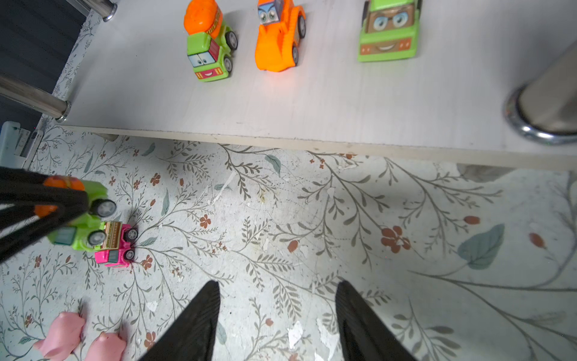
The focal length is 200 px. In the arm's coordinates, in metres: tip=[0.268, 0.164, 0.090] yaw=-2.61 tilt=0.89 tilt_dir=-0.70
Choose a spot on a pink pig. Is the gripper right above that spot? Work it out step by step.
Pink pig: at (107, 347)
Where the gripper would land: (313, 276)
Error right in the image ~ -0.209 m
Error up in the image ~ -0.065 m
Image right, in the arm's axes = (cos(yaw), sin(yaw)) = (cos(-2.61), sin(-2.61)) = (-0.862, -0.507)
Image up, in the arm's axes = (-sin(yaw), cos(yaw)) = (0.507, -0.862)
Move = error right * image right + error up * image up = -0.209 * (-0.862, -0.507) + (-0.065) * (0.507, -0.862) = (0.147, 0.162) m
Target = tip + move = (0.268, 0.164) + (0.147, 0.162) = (0.415, 0.326) m
Length of the move = sqrt(0.147**2 + 0.162**2) = 0.219 m
Lined up (within 0.02 m)? 0.219 >= 0.02, so no
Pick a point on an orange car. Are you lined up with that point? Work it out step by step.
Orange car: at (281, 16)
Where the gripper would land: (313, 276)
Error right in the image ~ 0.010 m (measured parallel to the ground, though from here the point appears left of the landing spot)
Error up in the image ~ 0.151 m
Image right, in the arm's axes = (cos(yaw), sin(yaw)) = (cos(-2.61), sin(-2.61)) = (-0.862, -0.507)
Image up, in the arm's axes = (-sin(yaw), cos(yaw)) = (0.507, -0.862)
Move = error right * image right + error up * image up = 0.010 * (-0.862, -0.507) + 0.151 * (0.507, -0.862) = (0.068, -0.135) m
Target = tip + move = (0.268, 0.164) + (0.068, -0.135) = (0.336, 0.029) m
Length of the move = sqrt(0.068**2 + (-0.135)**2) = 0.151 m
Lined up (within 0.02 m)? 0.151 >= 0.02, so no
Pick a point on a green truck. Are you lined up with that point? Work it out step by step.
Green truck: at (389, 32)
Where the gripper would land: (313, 276)
Error right in the image ~ 0.067 m
Error up in the image ~ 0.116 m
Image right, in the arm's axes = (cos(yaw), sin(yaw)) = (cos(-2.61), sin(-2.61)) = (-0.862, -0.507)
Image up, in the arm's axes = (-sin(yaw), cos(yaw)) = (0.507, -0.862)
Move = error right * image right + error up * image up = 0.067 * (-0.862, -0.507) + 0.116 * (0.507, -0.862) = (0.001, -0.134) m
Target = tip + move = (0.268, 0.164) + (0.001, -0.134) = (0.269, 0.030) m
Length of the move = sqrt(0.001**2 + (-0.134)**2) = 0.134 m
Lined up (within 0.02 m)? 0.134 >= 0.02, so no
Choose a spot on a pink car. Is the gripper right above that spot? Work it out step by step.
Pink car: at (115, 253)
Where the gripper would land: (313, 276)
Error right in the image ~ -0.222 m
Error up in the image ~ 0.018 m
Image right, in the arm's axes = (cos(yaw), sin(yaw)) = (cos(-2.61), sin(-2.61)) = (-0.862, -0.507)
Image up, in the arm's axes = (-sin(yaw), cos(yaw)) = (0.507, -0.862)
Move = error right * image right + error up * image up = -0.222 * (-0.862, -0.507) + 0.018 * (0.507, -0.862) = (0.200, 0.097) m
Target = tip + move = (0.268, 0.164) + (0.200, 0.097) = (0.468, 0.261) m
Length of the move = sqrt(0.200**2 + 0.097**2) = 0.222 m
Lined up (within 0.02 m)? 0.222 >= 0.02, so no
